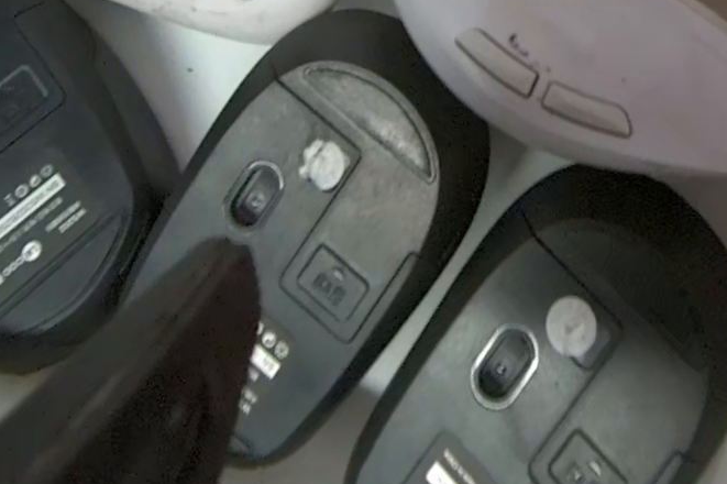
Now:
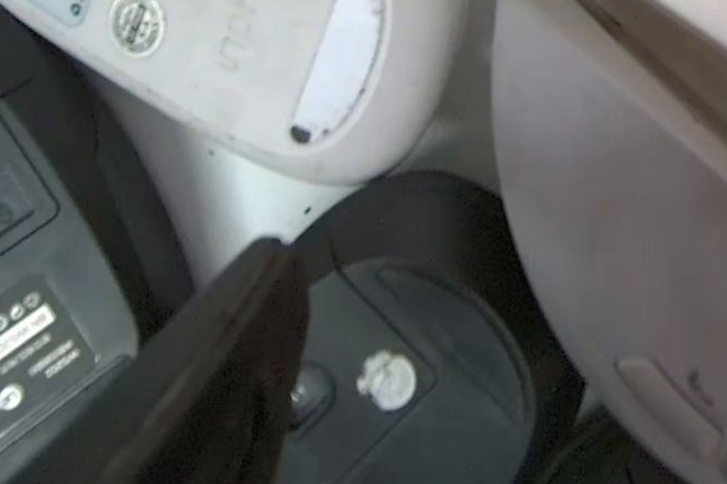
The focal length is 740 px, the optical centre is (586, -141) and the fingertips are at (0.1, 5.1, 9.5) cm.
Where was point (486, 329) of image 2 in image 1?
[392, 99]
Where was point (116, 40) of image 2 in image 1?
out of view
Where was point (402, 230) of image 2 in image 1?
[325, 45]
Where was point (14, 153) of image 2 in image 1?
[30, 55]
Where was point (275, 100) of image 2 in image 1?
out of view
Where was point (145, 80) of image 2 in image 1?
out of view
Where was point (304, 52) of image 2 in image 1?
out of view
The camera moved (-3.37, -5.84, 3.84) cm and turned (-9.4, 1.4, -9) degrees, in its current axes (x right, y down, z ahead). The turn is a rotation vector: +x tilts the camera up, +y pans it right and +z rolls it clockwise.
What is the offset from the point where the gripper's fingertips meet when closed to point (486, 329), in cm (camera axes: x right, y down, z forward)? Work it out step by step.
Same point in image 1: (392, 99)
Lens distortion: small
With the camera's turn undone = (392, 99) rotated by (9.4, -1.4, 9) degrees = (355, -61)
Parallax in y = -61 - 329 = -390 px
Pixels from centre = -61 - (-141) = 80 px
Depth = (focal length · move down - pixels from centre · move ahead) / parallax = (740 · (-5.84) - 80 · 3.84) / (-390) = (-4321.6 - 307.2) / (-390) = -4628.8 / (-390) = 11.9 cm
Right of the camera ≈ -1.6 cm
Down from the camera ≈ 7.1 cm
Offset = (right, down, depth) - fingertips = (-1.6, 7.1, 11.9) - (0.1, 5.1, 9.5) = (-1.7, 2.0, 2.4) cm
Is that point where the fingertips would close? no
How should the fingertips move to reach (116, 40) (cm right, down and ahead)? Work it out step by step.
Same point in image 1: out of view, so can't triangulate
Depth ≈ 14.0 cm
Right of the camera ≈ -8.9 cm
Down from the camera ≈ 3.2 cm
Offset = (right, down, depth) - fingertips = (-8.9, 3.2, 14.0) - (0.1, 5.1, 9.5) = (-9.0, -1.9, 4.5) cm
Is that point where the fingertips would close? no
